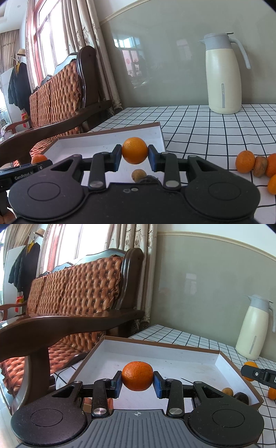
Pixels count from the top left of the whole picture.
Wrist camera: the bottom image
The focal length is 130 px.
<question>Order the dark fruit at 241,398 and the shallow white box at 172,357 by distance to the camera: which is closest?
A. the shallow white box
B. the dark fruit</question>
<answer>B</answer>
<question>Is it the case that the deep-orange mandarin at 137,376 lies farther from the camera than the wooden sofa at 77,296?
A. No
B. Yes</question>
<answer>A</answer>
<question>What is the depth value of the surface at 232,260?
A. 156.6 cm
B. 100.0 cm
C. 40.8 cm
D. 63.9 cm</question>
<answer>C</answer>
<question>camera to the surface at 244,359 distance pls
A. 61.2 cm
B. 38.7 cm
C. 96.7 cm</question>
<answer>B</answer>
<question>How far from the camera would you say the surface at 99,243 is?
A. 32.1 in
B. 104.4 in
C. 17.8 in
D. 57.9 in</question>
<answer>A</answer>
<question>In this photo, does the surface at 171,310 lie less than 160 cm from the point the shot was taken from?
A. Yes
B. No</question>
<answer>A</answer>
